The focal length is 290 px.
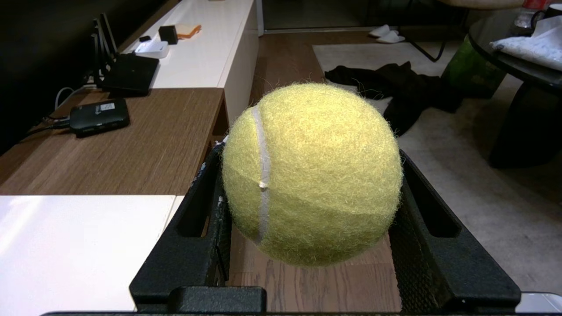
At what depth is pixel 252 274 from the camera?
2.574 ft

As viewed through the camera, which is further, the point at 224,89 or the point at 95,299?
the point at 224,89

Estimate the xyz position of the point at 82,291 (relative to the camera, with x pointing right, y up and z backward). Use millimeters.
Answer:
(-232, -154, -343)

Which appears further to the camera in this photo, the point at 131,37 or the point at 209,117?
the point at 131,37

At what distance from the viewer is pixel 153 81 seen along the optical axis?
74.0cm

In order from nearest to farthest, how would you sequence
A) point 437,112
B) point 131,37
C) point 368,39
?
point 131,37 → point 437,112 → point 368,39

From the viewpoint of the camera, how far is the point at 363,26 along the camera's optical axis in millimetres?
2353

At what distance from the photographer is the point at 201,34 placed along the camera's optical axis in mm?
1011

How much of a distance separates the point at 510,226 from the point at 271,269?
74.5 centimetres

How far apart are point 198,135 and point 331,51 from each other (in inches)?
65.62

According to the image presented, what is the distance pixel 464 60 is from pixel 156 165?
1.488 metres

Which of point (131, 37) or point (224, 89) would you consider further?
point (131, 37)

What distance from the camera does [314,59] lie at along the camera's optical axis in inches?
74.33

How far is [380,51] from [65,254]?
206.0 centimetres

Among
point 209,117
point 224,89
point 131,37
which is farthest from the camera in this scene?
point 131,37

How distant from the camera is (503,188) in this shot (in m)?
0.986

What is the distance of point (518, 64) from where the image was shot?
0.779 metres

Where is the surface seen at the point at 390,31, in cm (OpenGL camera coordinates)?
(85.7, 99.5, -216.8)

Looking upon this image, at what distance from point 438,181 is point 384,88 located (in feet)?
1.990

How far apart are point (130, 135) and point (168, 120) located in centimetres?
8.1

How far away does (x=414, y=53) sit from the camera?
1922mm

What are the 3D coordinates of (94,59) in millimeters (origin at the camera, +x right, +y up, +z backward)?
(-380, 213, -597)

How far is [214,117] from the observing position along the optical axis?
2.043ft
